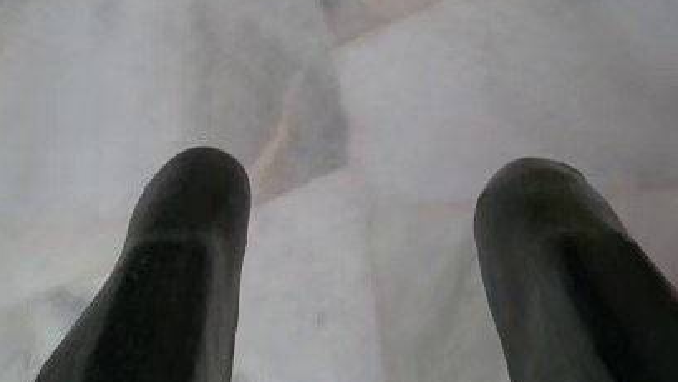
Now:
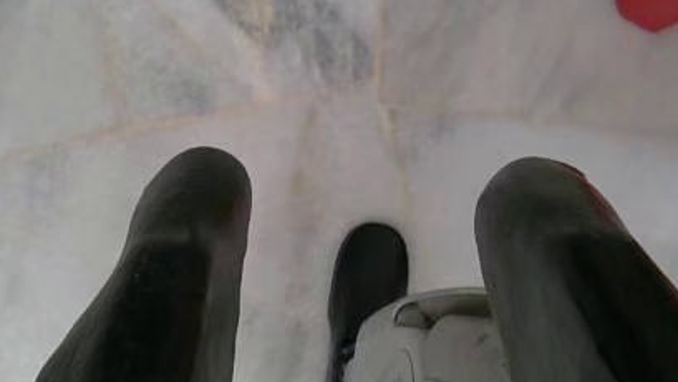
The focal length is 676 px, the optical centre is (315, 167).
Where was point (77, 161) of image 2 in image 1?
out of view
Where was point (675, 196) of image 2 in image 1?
out of view
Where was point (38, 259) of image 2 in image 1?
out of view
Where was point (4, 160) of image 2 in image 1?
out of view
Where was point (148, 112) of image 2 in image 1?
out of view
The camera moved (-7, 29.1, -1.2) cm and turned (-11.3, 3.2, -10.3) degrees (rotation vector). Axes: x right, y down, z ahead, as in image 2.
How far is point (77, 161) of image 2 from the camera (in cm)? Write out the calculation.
Match in image 1: out of view, so can't triangulate
Depth by eye ≈ 66.1 cm
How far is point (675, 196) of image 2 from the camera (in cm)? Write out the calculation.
Match in image 1: out of view, so can't triangulate
Depth by eye ≈ 66.1 cm
